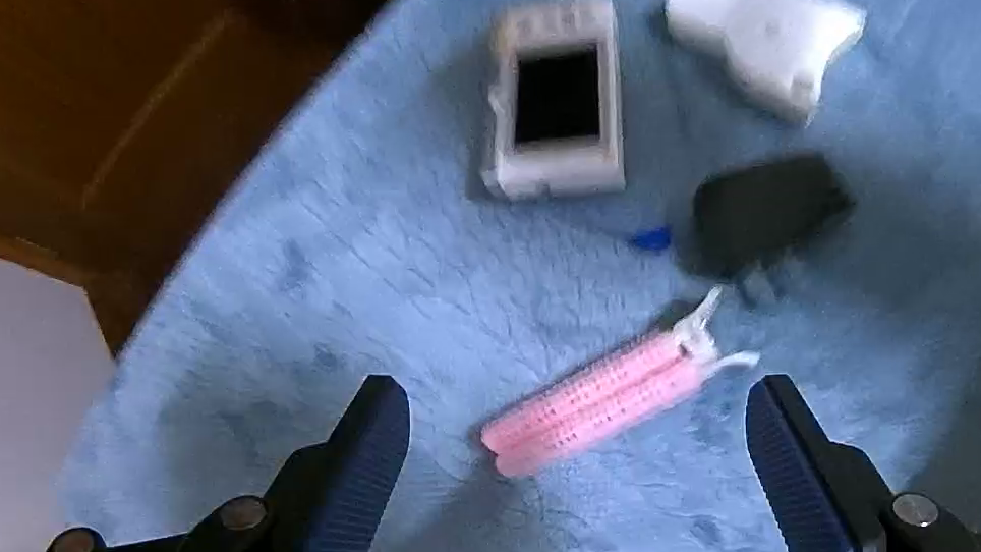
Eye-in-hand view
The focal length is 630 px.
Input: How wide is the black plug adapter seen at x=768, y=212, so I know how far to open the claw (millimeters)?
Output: 37 mm
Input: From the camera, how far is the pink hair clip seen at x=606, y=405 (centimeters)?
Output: 21.0 cm
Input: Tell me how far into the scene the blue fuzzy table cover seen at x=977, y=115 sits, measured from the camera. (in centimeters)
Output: 22.6 cm
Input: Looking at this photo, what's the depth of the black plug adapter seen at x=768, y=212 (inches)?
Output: 8.5 in
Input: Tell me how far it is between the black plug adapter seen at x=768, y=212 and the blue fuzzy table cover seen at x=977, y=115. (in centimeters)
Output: 11.3 cm
